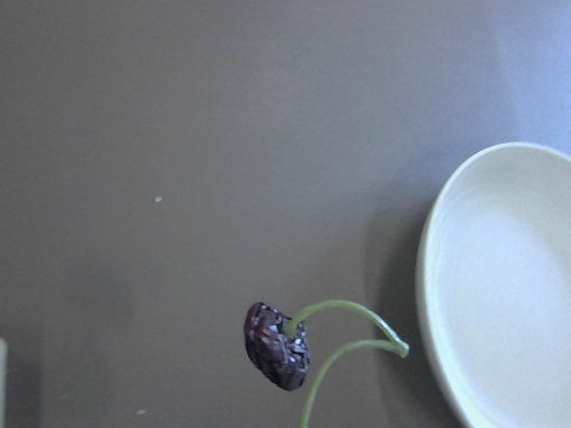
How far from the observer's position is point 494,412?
0.306 meters

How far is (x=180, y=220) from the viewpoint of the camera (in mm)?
260

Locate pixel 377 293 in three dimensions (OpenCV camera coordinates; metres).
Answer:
(0.051, 0.045, 0.296)

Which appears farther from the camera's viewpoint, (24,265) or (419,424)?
(419,424)

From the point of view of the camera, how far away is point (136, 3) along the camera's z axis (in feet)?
0.939

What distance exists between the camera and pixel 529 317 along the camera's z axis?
1.115 feet

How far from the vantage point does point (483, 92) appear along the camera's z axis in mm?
379

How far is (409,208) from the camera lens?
1.061 feet

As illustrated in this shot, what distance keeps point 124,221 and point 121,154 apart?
0.115 ft

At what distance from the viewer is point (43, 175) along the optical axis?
0.788 ft

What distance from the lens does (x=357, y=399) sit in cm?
27.7

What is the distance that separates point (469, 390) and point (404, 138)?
155 mm

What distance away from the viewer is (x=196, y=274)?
10.08 inches

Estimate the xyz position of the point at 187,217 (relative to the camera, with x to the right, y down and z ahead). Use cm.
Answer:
(-5.0, 0.2, 26.2)

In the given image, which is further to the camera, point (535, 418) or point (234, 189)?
point (535, 418)

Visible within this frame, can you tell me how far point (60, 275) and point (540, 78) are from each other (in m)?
0.368

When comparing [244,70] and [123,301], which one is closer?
[123,301]

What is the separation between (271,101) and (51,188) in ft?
0.432

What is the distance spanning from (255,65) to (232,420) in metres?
0.194

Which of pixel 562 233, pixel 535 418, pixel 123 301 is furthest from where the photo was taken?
pixel 562 233

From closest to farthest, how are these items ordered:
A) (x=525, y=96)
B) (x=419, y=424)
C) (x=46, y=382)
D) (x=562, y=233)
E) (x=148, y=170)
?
(x=46, y=382)
(x=148, y=170)
(x=419, y=424)
(x=562, y=233)
(x=525, y=96)

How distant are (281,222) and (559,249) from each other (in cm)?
20.4

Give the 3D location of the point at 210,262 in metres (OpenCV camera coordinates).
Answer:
(-0.037, 0.024, 0.261)
